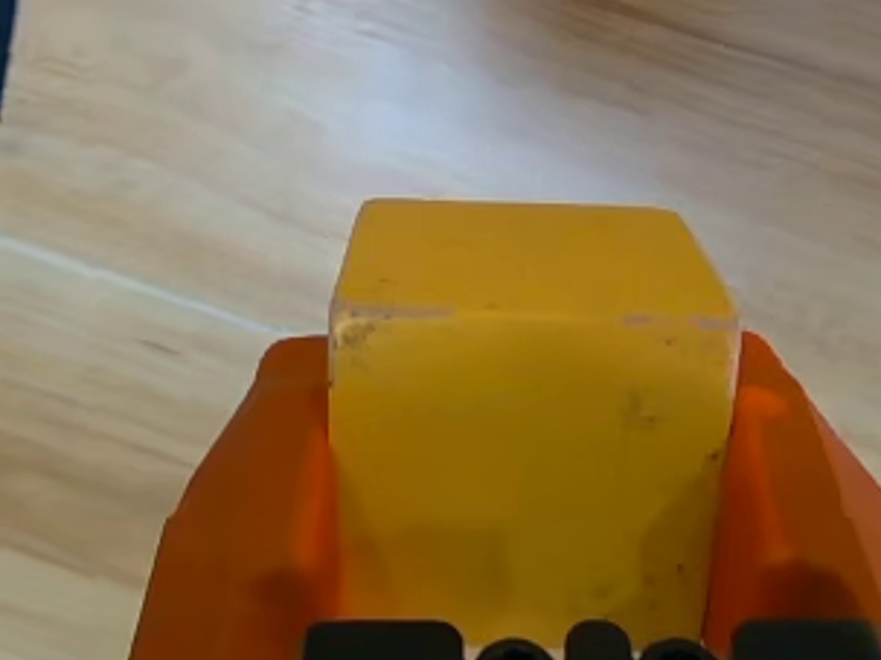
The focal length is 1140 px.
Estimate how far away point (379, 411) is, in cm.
12.4
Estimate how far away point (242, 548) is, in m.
0.106
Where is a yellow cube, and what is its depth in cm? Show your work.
Location: (536, 359)
Edge pixels: (330, 420), (725, 429)
Size in the image = √((725 − 330)² + (429 − 420)²) = 395 px
Actual size ≈ 4.3 cm
Distance = focal length × actual size ÷ size in the image = 1140 × 4.3 ÷ 395 = 12.4 cm
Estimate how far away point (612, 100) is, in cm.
23.7
